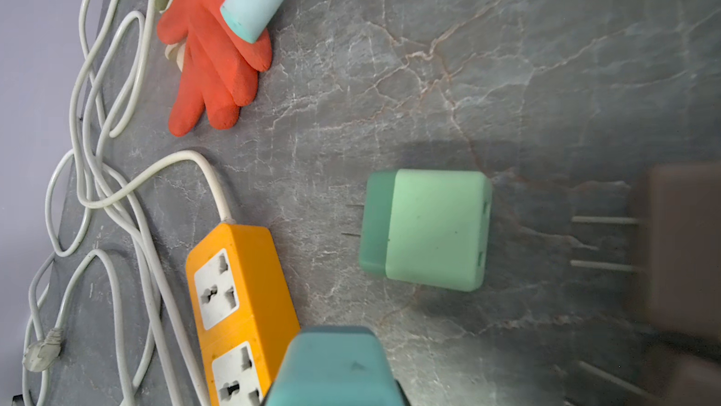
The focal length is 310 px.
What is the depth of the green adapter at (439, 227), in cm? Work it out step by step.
True size ≈ 4.7 cm
Edges: (362, 220), (488, 233)
Size in the image = √((488 − 362)² + (233 − 220)²) = 127 px
Distance from the camera = focal length × true size / size in the image = 310 × 4.7 / 127 = 11.5 cm
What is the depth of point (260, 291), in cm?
16.7
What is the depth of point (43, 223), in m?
0.49
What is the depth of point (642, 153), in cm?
10.3
